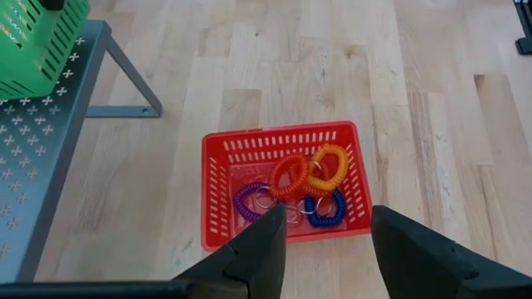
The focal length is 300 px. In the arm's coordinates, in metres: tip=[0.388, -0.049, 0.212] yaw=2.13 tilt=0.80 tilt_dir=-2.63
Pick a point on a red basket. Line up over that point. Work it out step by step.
Red basket: pixel (281, 182)
Where the gripper would land: (302, 275)
Error right in the image: about -0.024 m
Error up in the image: about 0.095 m
Image right, in the arm's axes = (cos(yaw), sin(yaw)) = (cos(2.13), sin(2.13)) = (-0.531, 0.848)
Image up, in the arm's axes = (-sin(yaw), cos(yaw)) = (-0.848, -0.531)
Move = error right * image right + error up * image up = -0.024 * (-0.531, 0.848) + 0.095 * (-0.848, -0.531) = (-0.068, -0.071) m
New position = tip + move = (0.388, -0.049) + (-0.068, -0.071) = (0.320, -0.120) m
Length of the move = sqrt((-0.068)^2 + (-0.071)^2) = 0.098 m
Lined up to begin with (within 0.02 m)? 0.098 >= 0.02, so no
